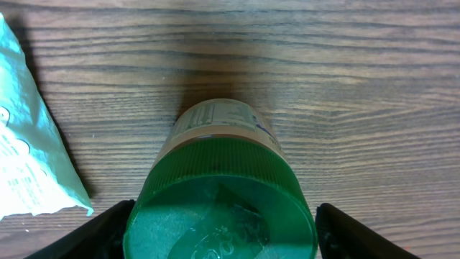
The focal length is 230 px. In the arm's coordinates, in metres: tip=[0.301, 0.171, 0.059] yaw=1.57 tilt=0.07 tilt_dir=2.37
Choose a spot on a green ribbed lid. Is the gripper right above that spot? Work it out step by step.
Green ribbed lid: pixel (221, 208)
Going straight down, the gripper lands at: (223, 144)
Error right in the picture ~ -0.003 m
Error up in the picture ~ 0.021 m, after correcting for the viewing angle (in raw pixels, the point is below the landing spot)
Picture right, in the arm's axes = (cos(yaw), sin(yaw)) = (cos(1.57), sin(1.57)) = (0.001, 1.000)
Picture up, in the arm's axes = (-sin(yaw), cos(yaw)) = (-1.000, 0.001)
Move = error right * picture right + error up * picture up = -0.003 * (0.001, 1.000) + 0.021 * (-1.000, 0.001) = (-0.021, -0.003) m
New position = tip + move = (0.301, 0.171) + (-0.021, -0.003) = (0.280, 0.168) m
Distance to move = sqrt((-0.021)**2 + (-0.003)**2) = 0.021 m
Lined up (within 0.02 m)? 0.021 >= 0.02, so no
